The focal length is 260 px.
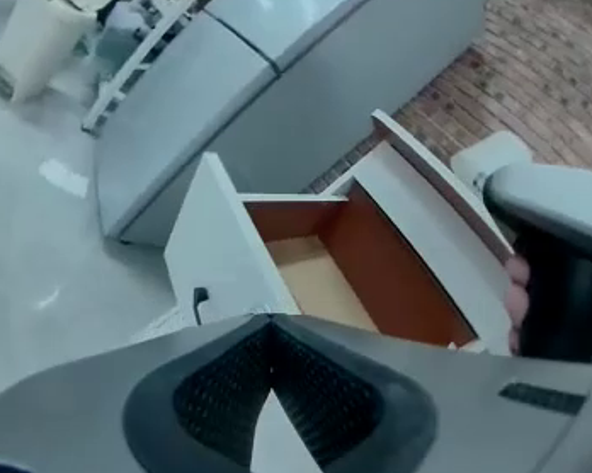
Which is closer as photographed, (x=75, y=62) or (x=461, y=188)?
(x=461, y=188)

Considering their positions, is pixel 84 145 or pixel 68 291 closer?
pixel 68 291

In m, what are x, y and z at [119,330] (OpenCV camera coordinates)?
(-0.430, 0.255, 0.560)

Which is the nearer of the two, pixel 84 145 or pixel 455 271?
pixel 455 271

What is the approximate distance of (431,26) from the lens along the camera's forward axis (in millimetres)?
572

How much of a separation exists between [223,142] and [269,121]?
0.127m

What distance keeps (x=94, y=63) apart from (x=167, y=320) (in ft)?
3.579

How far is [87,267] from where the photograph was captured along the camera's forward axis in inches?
22.20

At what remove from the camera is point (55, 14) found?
373 millimetres

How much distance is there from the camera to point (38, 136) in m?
0.564

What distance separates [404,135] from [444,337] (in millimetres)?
295

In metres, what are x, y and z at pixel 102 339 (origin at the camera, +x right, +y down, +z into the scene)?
(-0.443, 0.263, 0.509)

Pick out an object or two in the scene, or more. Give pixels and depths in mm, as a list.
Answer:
- open drawer (332,261): 479 mm

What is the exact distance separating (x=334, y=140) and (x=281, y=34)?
0.409 metres

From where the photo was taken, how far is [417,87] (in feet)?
2.621

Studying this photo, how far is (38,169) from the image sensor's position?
530 millimetres

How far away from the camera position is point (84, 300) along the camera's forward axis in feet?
1.687

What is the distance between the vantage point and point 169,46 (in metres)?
0.658
